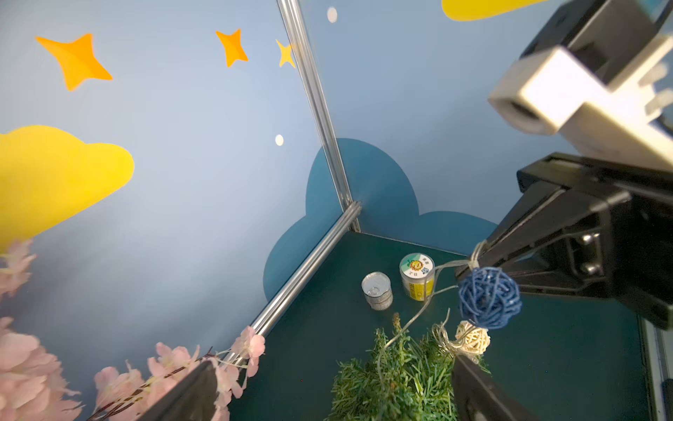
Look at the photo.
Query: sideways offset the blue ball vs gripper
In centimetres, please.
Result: Approximately 9.0 centimeters to the right.
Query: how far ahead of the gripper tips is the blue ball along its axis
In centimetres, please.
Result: 4.1 centimeters.
